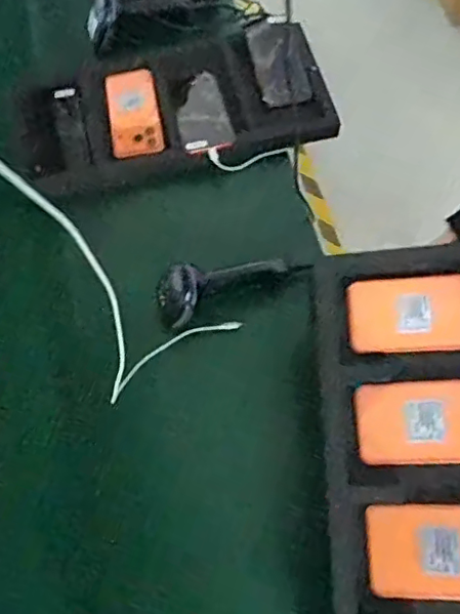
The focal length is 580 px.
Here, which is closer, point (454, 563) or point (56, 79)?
point (454, 563)

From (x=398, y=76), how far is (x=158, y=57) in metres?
1.71

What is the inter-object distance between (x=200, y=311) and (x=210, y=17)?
0.51m

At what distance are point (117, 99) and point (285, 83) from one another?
26.4 centimetres

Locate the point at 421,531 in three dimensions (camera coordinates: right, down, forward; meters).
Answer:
(0.172, 0.202, 0.527)

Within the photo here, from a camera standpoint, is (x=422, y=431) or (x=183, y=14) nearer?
(x=422, y=431)

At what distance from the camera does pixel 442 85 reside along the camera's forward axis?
7.677ft

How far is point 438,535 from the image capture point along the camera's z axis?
523mm

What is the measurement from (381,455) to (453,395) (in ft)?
0.29

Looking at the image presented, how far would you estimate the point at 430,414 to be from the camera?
556 mm

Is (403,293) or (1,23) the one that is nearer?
(403,293)

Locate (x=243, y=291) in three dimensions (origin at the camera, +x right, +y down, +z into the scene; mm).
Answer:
(17, -20, 766)

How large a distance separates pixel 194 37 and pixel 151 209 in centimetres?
29.8

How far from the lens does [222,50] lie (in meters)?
0.92

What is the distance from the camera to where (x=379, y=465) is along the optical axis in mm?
556

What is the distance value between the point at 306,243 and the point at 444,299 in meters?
0.29

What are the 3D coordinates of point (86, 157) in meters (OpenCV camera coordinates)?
(-0.216, -0.225, 0.876)

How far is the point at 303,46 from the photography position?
0.93 m

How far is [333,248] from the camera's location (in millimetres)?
1620

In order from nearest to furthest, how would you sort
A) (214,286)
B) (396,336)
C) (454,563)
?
(454,563), (396,336), (214,286)

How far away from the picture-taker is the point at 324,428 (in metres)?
0.57

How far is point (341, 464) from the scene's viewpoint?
0.56 m

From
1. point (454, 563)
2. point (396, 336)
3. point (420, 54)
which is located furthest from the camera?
point (420, 54)
